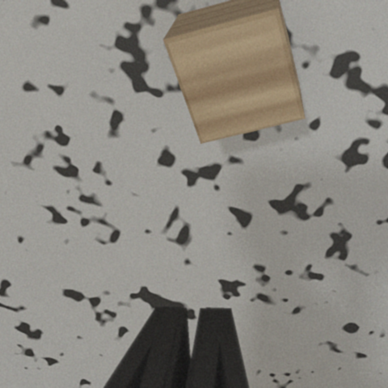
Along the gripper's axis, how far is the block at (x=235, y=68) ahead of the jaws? 67 mm.
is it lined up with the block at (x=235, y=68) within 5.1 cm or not Yes
